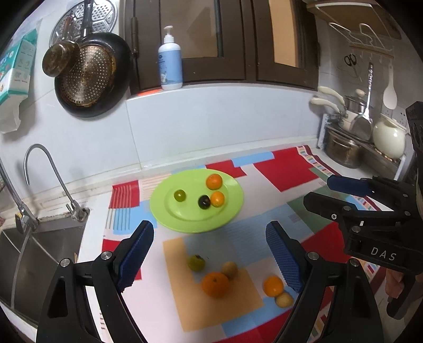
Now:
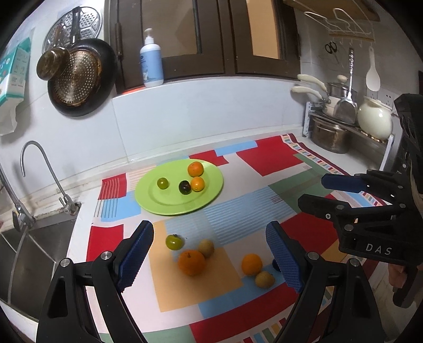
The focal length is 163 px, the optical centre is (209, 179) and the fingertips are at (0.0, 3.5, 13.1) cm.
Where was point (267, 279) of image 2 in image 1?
[288, 300]
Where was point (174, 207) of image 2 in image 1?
[194, 224]
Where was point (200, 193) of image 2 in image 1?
[220, 209]
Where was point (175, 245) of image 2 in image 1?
[197, 267]
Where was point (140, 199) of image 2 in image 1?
[156, 211]
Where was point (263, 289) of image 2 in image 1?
[283, 309]
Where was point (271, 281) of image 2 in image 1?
[291, 302]
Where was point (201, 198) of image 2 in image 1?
[222, 214]
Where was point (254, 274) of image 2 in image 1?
[275, 295]
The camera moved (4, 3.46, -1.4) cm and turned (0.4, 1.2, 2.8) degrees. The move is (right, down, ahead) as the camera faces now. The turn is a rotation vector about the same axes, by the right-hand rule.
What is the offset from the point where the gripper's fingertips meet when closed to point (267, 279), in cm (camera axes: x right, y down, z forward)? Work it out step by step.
Same point in image 1: (288, 300)
Lens distortion: too large to triangulate
Depth ≈ 17.6 cm
Right of the camera ≈ 7.8 cm
Down from the camera ≈ 13.5 cm
Offset = (right, down, depth) - fingertips = (7.8, 13.5, 17.6) - (0.0, 3.5, 13.1) = (7.8, 10.0, 4.5) cm
Would closing now pinch that exact spot? no
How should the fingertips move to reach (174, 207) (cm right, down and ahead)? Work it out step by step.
Same point in image 1: (194, 224)
Lens distortion: small
With the camera's turn undone = (194, 224) rotated by (-0.4, -1.2, -2.8) degrees = (193, 226)
Shift in x = 193 - 174 = 19 px
Pixels from centre = 193 - 209 = -16 px
Depth = (focal length · move right - pixels from centre · move ahead) / shift = (163 · 4 - (-16) · (-1.4)) / 19 = (652 - 22.4) / 19 = 629.6 / 19 = 33.1 cm
Right of the camera ≈ -7.3 cm
Down from the camera ≈ 6.0 cm
Offset = (right, down, depth) - fingertips = (-7.3, 6.0, 33.1) - (0.0, 3.5, 13.1) = (-7.3, 2.5, 20.0) cm
Would closing now pinch that exact spot? no
